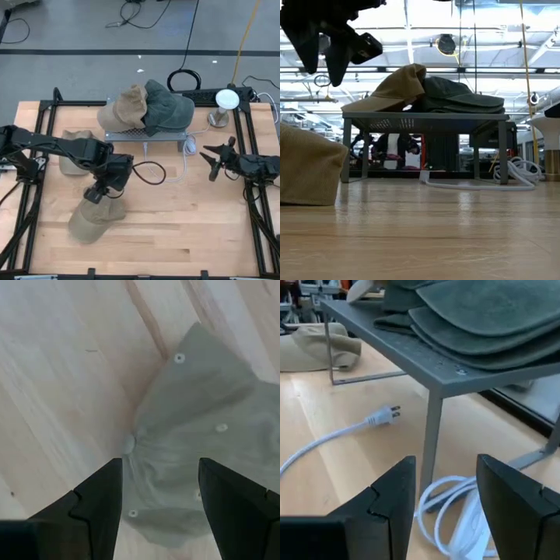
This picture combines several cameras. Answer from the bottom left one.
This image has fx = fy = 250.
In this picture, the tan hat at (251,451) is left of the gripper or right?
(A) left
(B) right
B
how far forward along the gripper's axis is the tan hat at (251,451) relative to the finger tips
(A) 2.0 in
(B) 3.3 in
B
